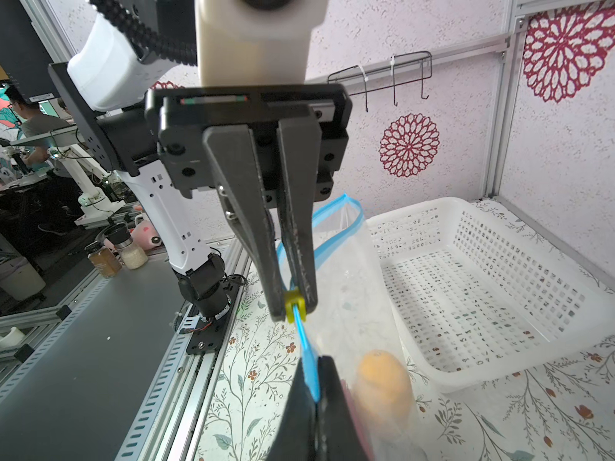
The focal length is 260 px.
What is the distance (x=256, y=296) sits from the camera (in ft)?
2.021

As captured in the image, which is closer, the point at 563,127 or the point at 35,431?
the point at 35,431

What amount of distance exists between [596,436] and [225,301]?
60.2cm

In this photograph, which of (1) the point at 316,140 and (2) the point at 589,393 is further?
(2) the point at 589,393

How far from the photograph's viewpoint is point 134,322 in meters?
0.646

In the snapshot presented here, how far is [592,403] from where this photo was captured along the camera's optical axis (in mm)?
319

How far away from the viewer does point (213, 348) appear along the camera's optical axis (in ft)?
1.693

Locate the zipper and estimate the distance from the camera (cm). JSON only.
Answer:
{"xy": [308, 355], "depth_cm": 8.9}

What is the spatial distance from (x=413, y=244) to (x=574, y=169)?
349 mm

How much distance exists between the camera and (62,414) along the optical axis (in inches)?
19.43

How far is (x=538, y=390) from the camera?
344 mm

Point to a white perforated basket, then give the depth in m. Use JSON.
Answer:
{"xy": [605, 311], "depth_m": 0.306}

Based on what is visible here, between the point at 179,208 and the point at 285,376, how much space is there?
325 mm

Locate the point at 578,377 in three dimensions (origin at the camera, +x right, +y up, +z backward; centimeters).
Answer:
(37.3, -18.9, -34.3)

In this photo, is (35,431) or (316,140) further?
(35,431)

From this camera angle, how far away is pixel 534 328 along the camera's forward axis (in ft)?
1.318

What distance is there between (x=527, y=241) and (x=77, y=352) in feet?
3.084

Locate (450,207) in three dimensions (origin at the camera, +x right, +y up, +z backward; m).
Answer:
(0.321, 0.049, -0.563)

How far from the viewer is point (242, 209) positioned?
0.108m
